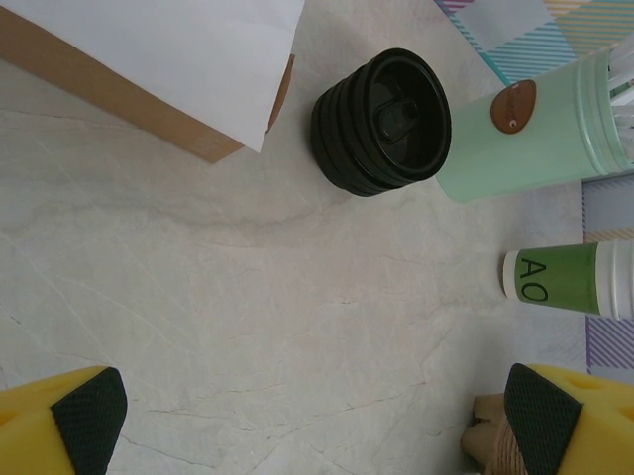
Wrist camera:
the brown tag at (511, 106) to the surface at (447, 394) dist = 279mm
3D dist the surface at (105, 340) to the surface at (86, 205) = 69mm
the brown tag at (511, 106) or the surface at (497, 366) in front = the brown tag at (511, 106)
